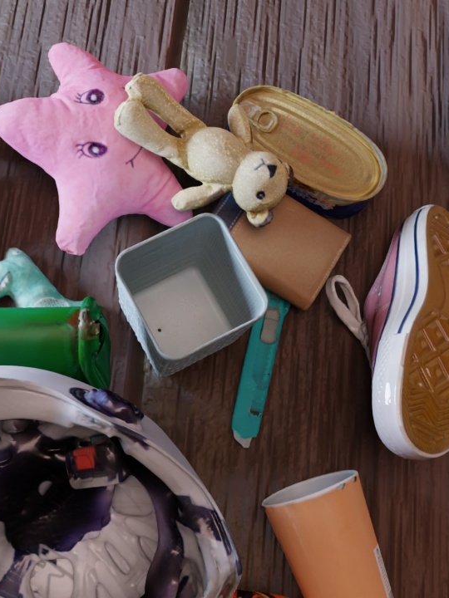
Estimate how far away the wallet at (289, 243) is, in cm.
65.9
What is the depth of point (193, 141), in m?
0.582
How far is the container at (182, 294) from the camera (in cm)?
59.9
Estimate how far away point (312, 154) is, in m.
0.656
